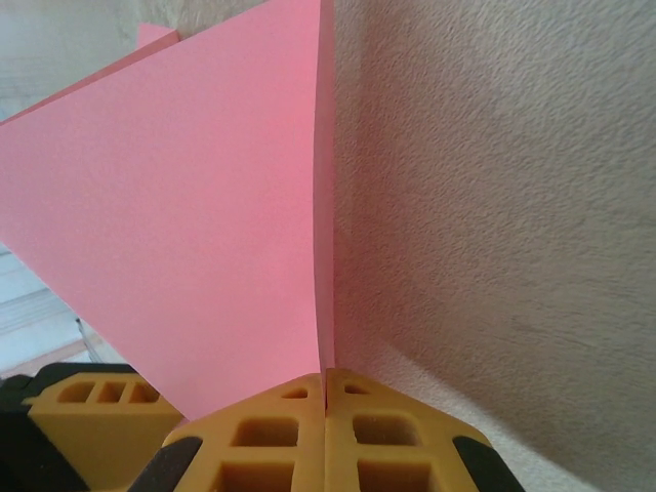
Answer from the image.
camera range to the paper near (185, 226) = 13 centimeters
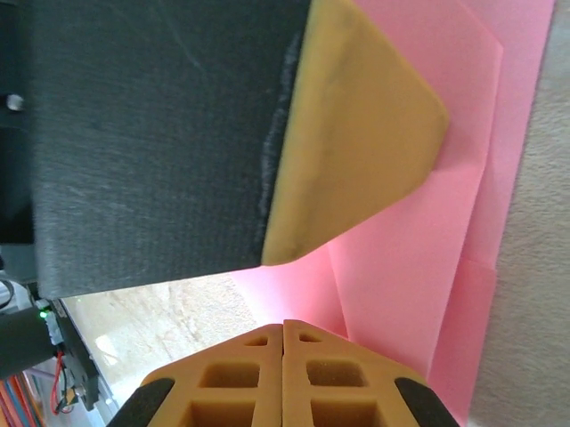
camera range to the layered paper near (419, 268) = 8 centimeters
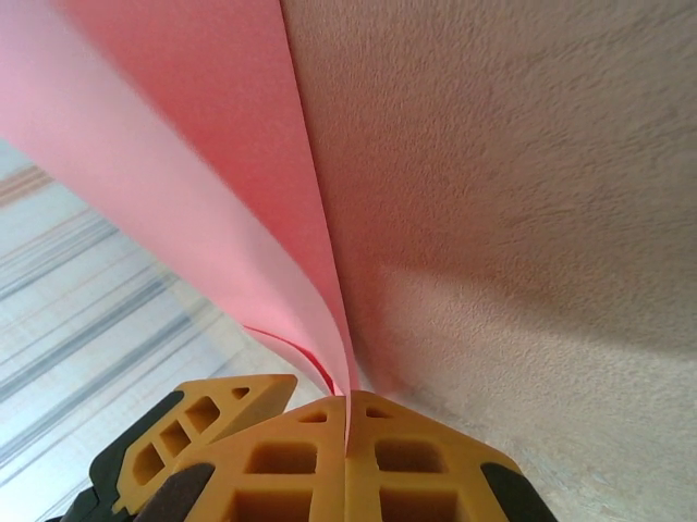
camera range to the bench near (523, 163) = 7 centimeters
